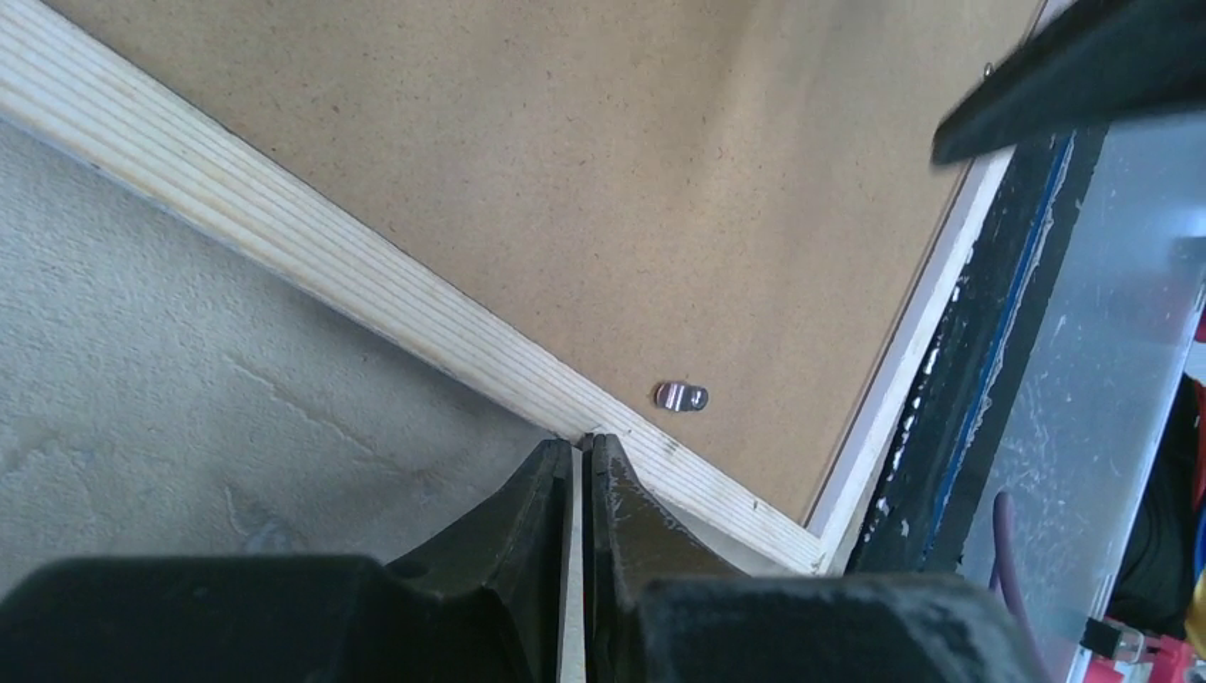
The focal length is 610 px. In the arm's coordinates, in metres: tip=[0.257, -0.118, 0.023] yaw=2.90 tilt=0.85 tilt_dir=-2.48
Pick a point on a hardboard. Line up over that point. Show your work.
Hardboard: pixel (642, 164)
Where the gripper would land: (557, 438)
Offset right in the picture: about 0.025 m
Offset up in the picture: about 0.069 m
Picture right, in the arm's axes = (cos(yaw), sin(yaw)) = (cos(2.90), sin(2.90)) = (-0.971, 0.239)
Picture up, in the arm's axes = (-sin(yaw), cos(yaw)) = (-0.239, -0.971)
Move = offset right * picture right + offset up * picture up = 0.025 * (-0.971, 0.239) + 0.069 * (-0.239, -0.971) = (-0.041, -0.061) m
Goal = tip + move = (0.257, -0.118) + (-0.041, -0.061) = (0.216, -0.179) m
Length of the move = sqrt((-0.041)^2 + (-0.061)^2) = 0.073 m
Lined up already (within 0.02 m)? 0.073 >= 0.02, so no
